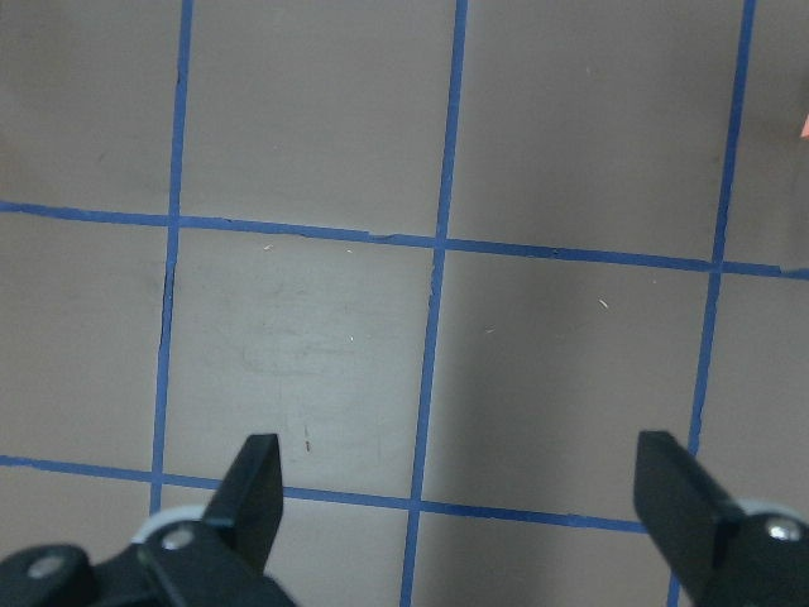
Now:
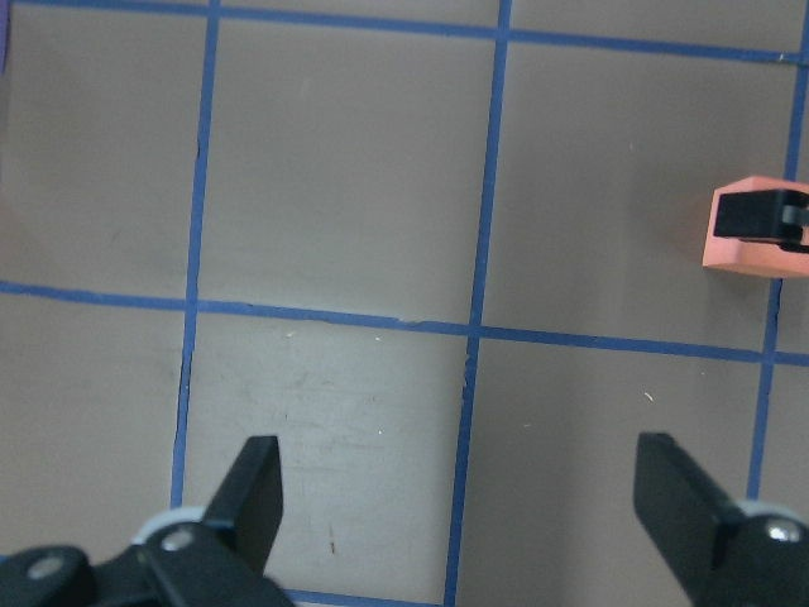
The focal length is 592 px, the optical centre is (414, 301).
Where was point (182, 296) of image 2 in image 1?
[165, 213]
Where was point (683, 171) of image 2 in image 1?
[637, 89]
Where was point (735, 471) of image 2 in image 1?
[684, 374]
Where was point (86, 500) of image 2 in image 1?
[78, 404]
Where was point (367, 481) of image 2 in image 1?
[340, 385]
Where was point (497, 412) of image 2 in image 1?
[461, 320]
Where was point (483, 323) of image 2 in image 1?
[449, 235]
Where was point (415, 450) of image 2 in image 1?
[384, 356]
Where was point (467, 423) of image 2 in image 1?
[433, 330]
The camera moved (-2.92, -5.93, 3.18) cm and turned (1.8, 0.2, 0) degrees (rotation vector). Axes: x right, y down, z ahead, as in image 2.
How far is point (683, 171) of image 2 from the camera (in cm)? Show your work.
Same point in image 1: (637, 89)
Lens distortion: small
Corrected for the turn = (637, 89) rotated by (-1.8, -0.2, 0) degrees = (632, 110)
Shift in y = 110 − 171 = -61 px
Pixels from centre = 110 − 301 = -191 px
Depth = (focal length × move down − pixels from centre × move ahead) / shift = (592 × (-5.93) − (-191) × 3.18) / (-61) = (-3510.56 − (-607.38)) / (-61) = -2903.18 / (-61) = 47.6 cm
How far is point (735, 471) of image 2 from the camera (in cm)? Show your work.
Same point in image 1: (684, 374)
Lens distortion: small
Corrected for the turn = (684, 374) rotated by (-1.8, -0.2, 0) degrees = (683, 393)
Shift in y = 393 − 471 = -78 px
Pixels from centre = 393 − 301 = 92 px
Depth = (focal length × move down − pixels from centre × move ahead) / shift = (592 × (-5.93) − 92 × 3.18) / (-78) = (-3510.56 − 292.56) / (-78) = -3803.12 / (-78) = 48.8 cm
